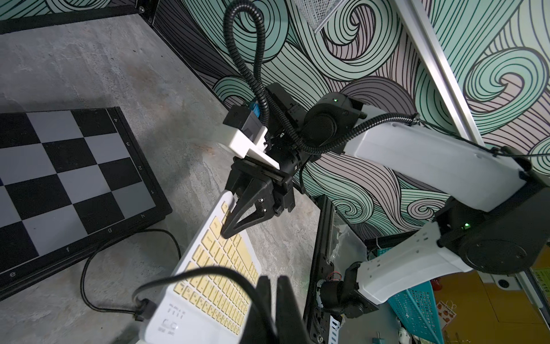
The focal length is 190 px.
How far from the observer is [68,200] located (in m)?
0.235

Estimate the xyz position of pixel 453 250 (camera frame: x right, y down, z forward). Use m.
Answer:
(0.263, 0.101, 0.277)

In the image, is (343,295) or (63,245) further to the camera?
(343,295)

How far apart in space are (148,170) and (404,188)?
0.687 metres

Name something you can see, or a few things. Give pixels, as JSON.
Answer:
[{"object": "black cable", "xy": [208, 269]}, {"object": "plug", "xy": [143, 308]}]

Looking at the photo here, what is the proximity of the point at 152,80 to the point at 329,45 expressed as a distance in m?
0.400

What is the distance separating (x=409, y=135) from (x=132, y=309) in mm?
432

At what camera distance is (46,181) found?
0.228m

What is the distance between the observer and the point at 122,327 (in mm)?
254

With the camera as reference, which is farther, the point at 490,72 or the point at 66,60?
the point at 490,72

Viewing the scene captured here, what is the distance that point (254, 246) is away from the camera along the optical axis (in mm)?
434

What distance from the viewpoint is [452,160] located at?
0.778 ft

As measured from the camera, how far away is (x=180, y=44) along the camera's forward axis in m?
0.538

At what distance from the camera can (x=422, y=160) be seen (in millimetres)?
252

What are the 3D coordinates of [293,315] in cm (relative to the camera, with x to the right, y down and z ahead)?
(0.8, 4.6, 6.8)

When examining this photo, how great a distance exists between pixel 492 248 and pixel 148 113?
575 mm

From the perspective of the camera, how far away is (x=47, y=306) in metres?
0.221

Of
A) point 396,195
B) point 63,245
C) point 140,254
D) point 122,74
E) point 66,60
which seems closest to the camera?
point 63,245
